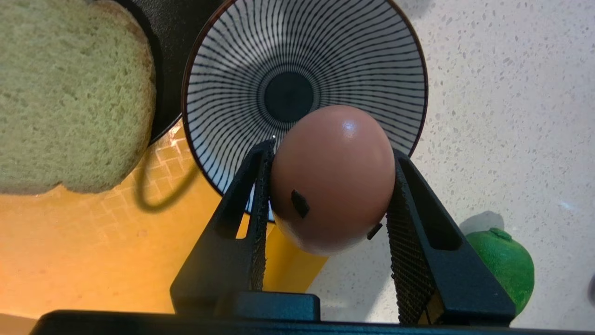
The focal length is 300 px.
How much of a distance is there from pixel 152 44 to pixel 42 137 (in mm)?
66

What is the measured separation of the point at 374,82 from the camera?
160 millimetres

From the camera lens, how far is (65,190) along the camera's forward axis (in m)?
0.181

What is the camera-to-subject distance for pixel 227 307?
6.2 centimetres

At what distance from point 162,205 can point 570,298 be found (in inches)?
20.15

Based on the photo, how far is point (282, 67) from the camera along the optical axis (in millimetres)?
168

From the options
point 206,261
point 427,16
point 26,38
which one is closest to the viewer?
point 206,261

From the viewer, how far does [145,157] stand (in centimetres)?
18.5

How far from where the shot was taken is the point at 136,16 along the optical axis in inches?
5.36

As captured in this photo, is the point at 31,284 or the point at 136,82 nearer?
the point at 136,82

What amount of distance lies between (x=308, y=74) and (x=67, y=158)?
0.132m

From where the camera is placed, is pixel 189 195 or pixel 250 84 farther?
pixel 189 195

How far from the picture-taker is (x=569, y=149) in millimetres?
280

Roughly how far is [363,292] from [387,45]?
227mm

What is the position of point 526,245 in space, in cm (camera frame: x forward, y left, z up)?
(32.1, -24.6, -8.3)

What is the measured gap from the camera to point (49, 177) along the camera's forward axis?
0.144 m

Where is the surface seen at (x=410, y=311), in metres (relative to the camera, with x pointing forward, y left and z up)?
(0.082, -0.031, -0.039)

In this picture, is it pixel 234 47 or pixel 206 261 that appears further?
pixel 234 47

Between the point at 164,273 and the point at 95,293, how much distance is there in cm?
4.9

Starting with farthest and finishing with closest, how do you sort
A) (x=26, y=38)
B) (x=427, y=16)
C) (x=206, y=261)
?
(x=427, y=16) → (x=26, y=38) → (x=206, y=261)

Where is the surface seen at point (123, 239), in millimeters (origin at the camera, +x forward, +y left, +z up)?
(203, 119, -48)

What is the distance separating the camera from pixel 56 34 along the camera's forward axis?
12.6 centimetres

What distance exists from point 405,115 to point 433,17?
0.282 feet
